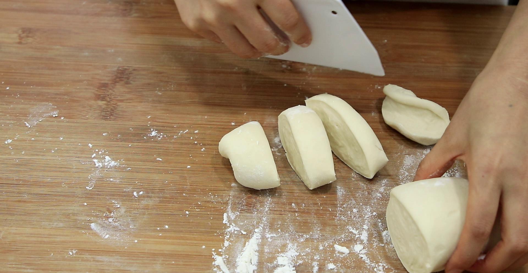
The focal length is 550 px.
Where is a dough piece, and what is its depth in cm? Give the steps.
Position in the image: (349, 135)
Opposite edges: (317, 95), (377, 170)
Size in the image = sqrt((377 - 317)^2 + (170 - 95)^2) = 96 px
Real size ≈ 7.0 cm
Depth = focal length * real size / size in the image = 550 * 7.0 / 96 = 40.1 cm
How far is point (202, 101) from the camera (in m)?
0.448
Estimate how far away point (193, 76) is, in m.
0.467
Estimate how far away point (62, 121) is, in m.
0.431
